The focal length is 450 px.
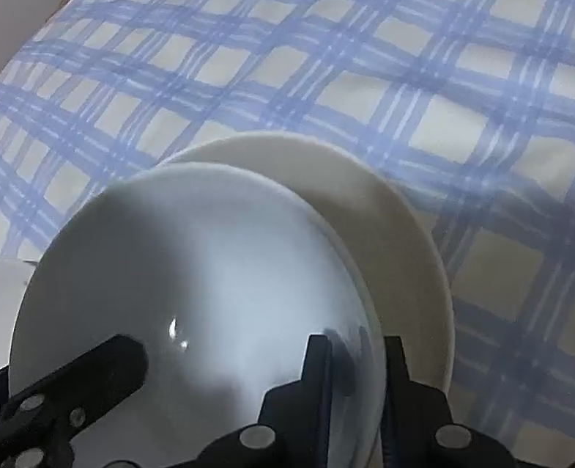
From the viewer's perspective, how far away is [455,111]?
7.64 inches

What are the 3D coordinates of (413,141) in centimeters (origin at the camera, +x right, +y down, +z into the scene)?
(5.6, -4.2, 19.4)

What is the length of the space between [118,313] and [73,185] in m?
0.152

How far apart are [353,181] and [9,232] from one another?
250mm

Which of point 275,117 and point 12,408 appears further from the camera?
point 275,117

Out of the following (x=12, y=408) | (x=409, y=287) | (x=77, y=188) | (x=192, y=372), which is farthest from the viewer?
(x=77, y=188)

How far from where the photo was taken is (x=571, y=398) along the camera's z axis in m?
0.133

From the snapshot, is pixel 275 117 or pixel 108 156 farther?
pixel 108 156

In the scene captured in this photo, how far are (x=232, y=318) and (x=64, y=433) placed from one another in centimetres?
6.7

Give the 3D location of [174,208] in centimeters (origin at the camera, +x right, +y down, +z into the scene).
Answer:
(-3.3, -0.7, 12.9)

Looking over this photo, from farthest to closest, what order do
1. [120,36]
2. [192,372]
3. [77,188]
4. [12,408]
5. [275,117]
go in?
1. [120,36]
2. [77,188]
3. [275,117]
4. [192,372]
5. [12,408]

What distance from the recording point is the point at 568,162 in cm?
16.3

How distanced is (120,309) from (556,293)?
0.157 metres

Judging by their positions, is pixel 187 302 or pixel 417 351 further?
pixel 187 302

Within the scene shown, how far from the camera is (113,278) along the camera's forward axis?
0.464 feet

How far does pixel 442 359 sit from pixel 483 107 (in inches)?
5.10

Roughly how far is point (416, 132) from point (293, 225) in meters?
0.111

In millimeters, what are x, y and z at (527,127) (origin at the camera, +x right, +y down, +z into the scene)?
(106, -49, 178)

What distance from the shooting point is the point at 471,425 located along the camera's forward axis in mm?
142

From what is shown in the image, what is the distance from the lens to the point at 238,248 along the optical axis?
5.17 inches

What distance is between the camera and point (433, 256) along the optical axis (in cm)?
12.7

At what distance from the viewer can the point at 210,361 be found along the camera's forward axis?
0.482 feet

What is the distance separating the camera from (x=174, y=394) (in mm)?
147
